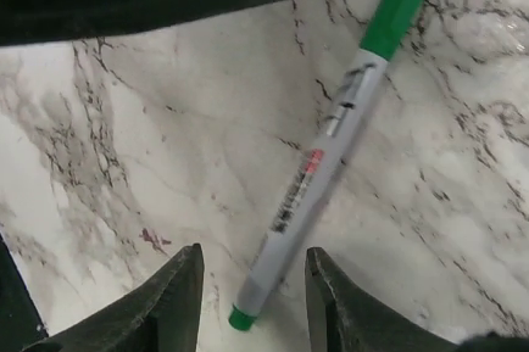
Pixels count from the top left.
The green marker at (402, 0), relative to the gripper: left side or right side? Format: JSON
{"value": "right"}
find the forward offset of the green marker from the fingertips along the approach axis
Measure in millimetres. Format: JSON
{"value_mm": 49}
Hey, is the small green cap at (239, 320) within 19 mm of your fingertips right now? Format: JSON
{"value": false}
